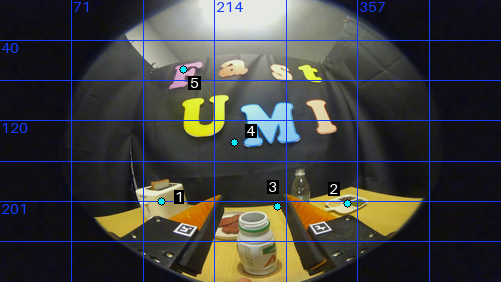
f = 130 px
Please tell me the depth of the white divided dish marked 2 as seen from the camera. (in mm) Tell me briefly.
Close to 323mm.
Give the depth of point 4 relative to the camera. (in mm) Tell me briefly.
Roughly 691mm.
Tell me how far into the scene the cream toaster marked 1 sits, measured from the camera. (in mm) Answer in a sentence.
It's roughly 287mm from the lens.
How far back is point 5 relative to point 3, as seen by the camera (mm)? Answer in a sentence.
Point 5 is 327mm farther back.
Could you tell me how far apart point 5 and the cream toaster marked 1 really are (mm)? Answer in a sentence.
It's about 1065mm.
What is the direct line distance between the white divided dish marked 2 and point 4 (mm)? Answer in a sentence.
My estimate is 624mm.
